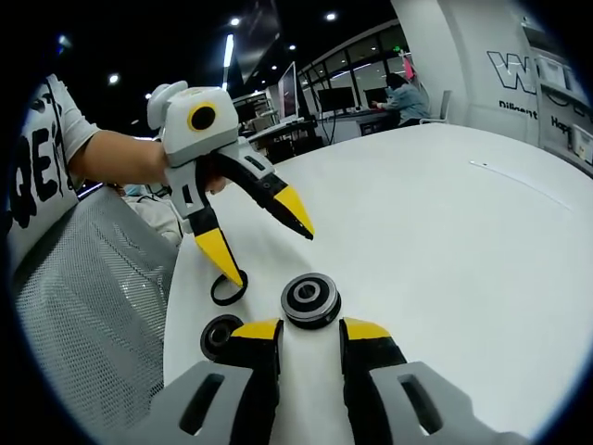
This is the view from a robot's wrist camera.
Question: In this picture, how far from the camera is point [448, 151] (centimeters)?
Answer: Estimated at 36.0 cm.

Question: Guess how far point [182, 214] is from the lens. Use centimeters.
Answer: Depth: 13.5 cm.

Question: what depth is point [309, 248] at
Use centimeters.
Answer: I'd estimate 20.4 cm.

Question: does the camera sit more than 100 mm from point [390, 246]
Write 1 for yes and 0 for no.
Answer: 1

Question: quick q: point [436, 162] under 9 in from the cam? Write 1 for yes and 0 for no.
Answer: 0

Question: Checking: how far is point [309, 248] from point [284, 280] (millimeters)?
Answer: Straight line: 46 mm.

